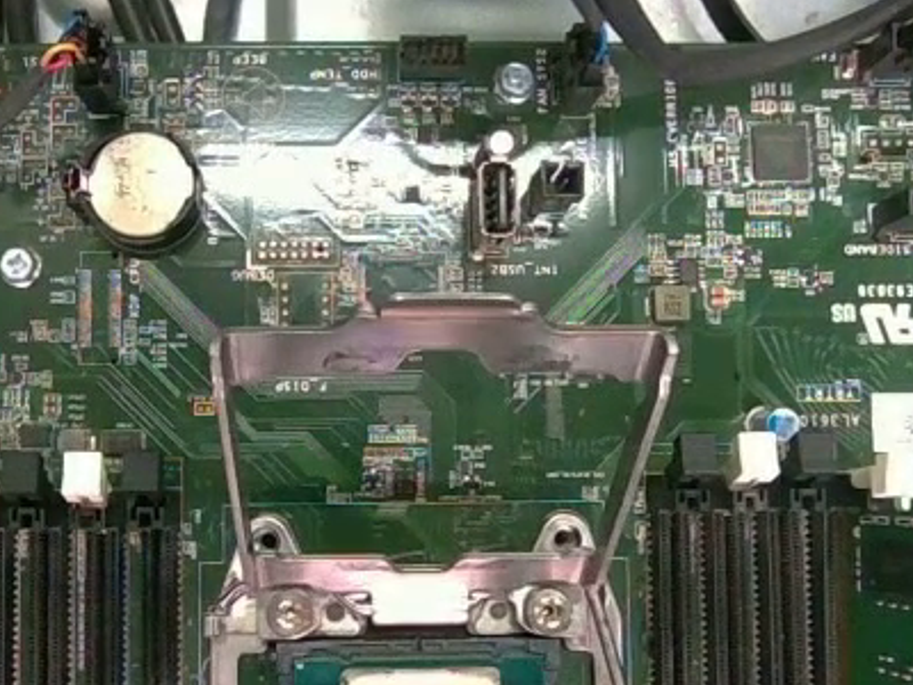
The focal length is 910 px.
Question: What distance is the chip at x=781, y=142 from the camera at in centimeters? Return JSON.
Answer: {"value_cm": 17.5}

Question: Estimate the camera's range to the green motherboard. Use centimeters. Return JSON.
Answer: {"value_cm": 17.4}

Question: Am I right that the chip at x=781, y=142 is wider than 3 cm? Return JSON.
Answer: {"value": false}

